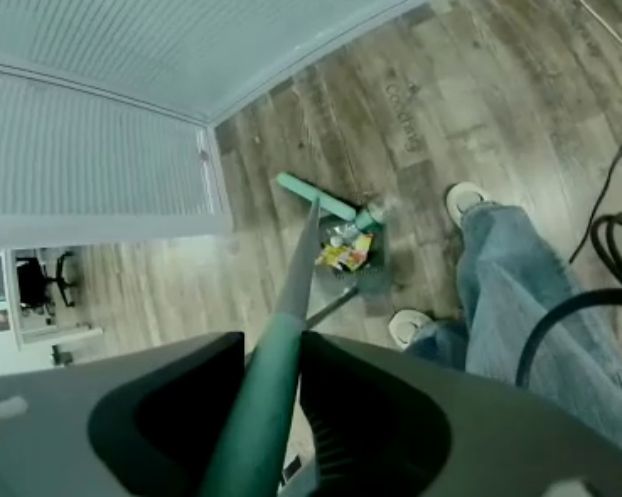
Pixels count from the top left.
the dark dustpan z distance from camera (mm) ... 740
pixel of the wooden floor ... x=494, y=74
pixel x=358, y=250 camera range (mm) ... 713
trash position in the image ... x=337, y=251
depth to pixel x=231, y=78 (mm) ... 733
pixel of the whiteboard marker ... not found
